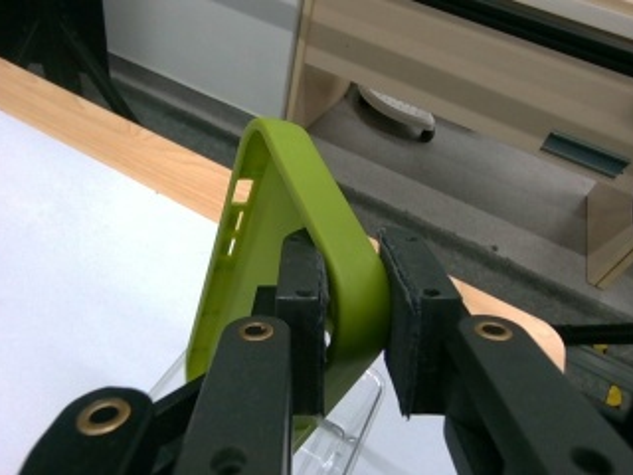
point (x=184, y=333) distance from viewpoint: 30.6 cm
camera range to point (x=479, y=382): 6.1 cm
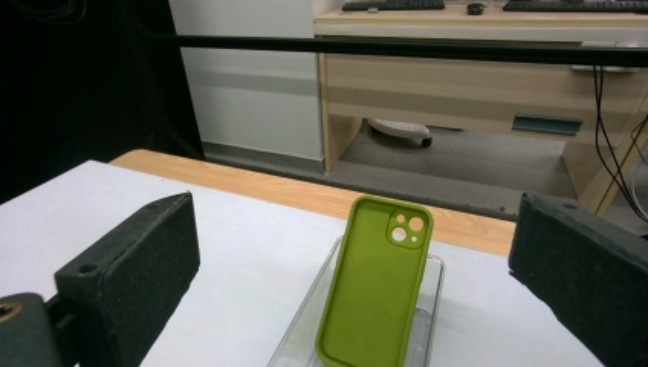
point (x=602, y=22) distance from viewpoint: 102.9 cm
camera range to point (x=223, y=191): 56.8 cm
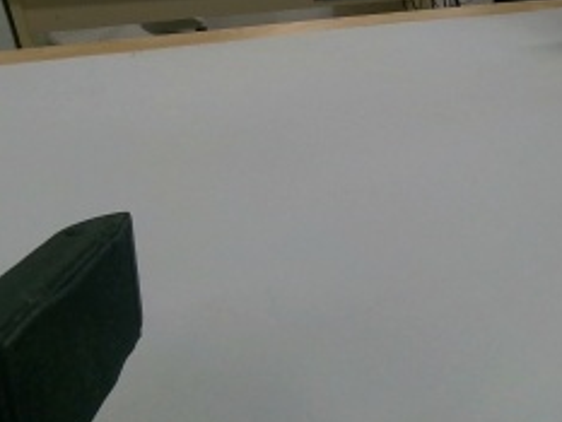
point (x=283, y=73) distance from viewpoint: 38.9 cm
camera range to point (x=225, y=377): 17.7 cm
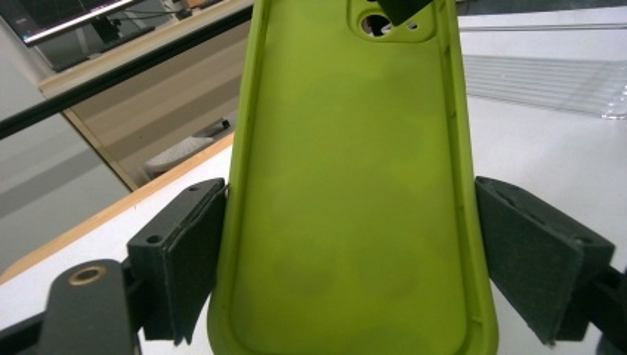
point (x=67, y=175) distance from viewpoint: 122.2 cm
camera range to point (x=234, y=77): 146.4 cm
